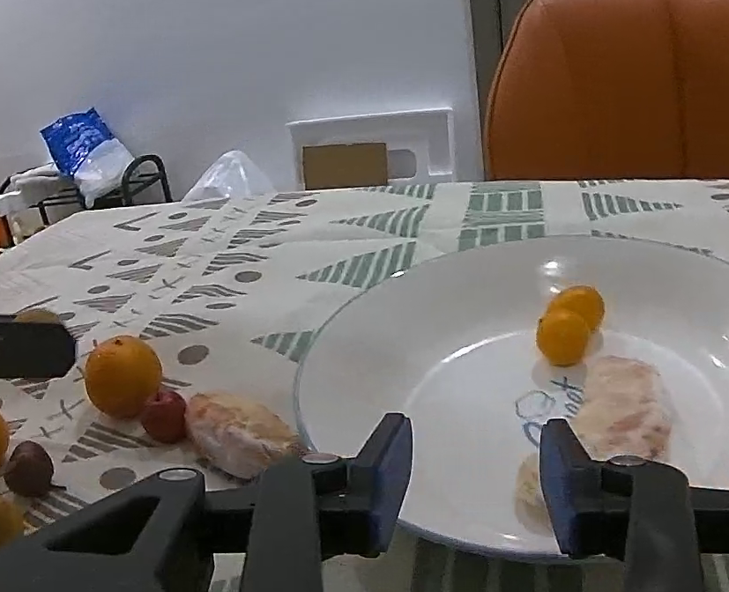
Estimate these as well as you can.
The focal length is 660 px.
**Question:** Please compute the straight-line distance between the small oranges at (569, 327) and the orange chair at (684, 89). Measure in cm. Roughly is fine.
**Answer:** 56cm

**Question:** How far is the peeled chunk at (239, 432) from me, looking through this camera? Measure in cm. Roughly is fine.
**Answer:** 26cm

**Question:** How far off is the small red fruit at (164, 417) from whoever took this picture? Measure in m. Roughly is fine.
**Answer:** 0.29m

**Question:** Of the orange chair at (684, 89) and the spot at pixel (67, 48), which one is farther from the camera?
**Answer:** The spot at pixel (67, 48)

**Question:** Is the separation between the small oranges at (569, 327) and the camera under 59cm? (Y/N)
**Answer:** Y

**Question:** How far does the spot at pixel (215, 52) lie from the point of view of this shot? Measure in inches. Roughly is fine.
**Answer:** 71in

